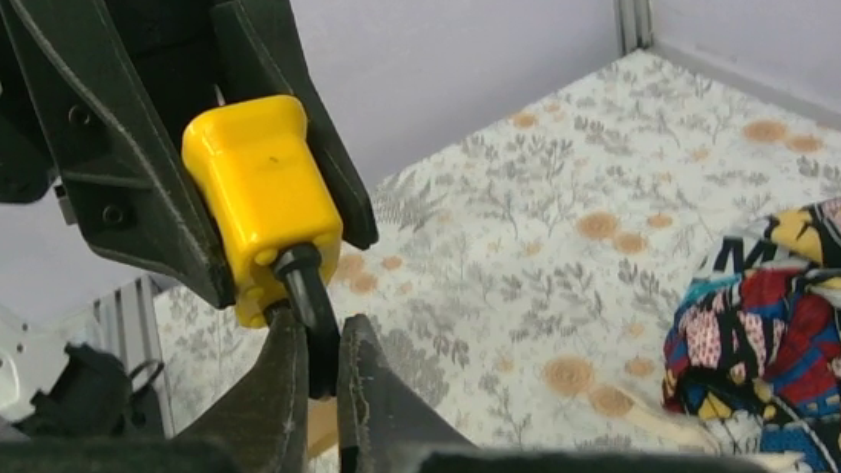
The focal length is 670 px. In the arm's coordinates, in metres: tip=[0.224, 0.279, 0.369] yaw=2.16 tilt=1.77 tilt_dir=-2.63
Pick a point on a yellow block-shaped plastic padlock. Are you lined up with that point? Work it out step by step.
Yellow block-shaped plastic padlock: at (245, 153)
Going straight down, the gripper lands at: (327, 326)
Offset right in the picture ≈ -0.003 m
Offset up in the picture ≈ 0.010 m
Picture right, in the arm's axes = (cos(yaw), sin(yaw)) = (cos(2.16), sin(2.16)) = (-0.556, 0.831)
Picture up, in the arm's axes = (-sin(yaw), cos(yaw)) = (-0.831, -0.556)
Move = offset right · picture right + offset up · picture up = -0.003 · (-0.556, 0.831) + 0.010 · (-0.831, -0.556) = (-0.007, -0.008) m
Target = tip + move = (0.224, 0.279) + (-0.007, -0.008) = (0.217, 0.271) m
Length of the move = √((-0.007)² + (-0.008)²) = 0.011 m
Lined up (within 0.02 m)? 0.011 < 0.02, so yes
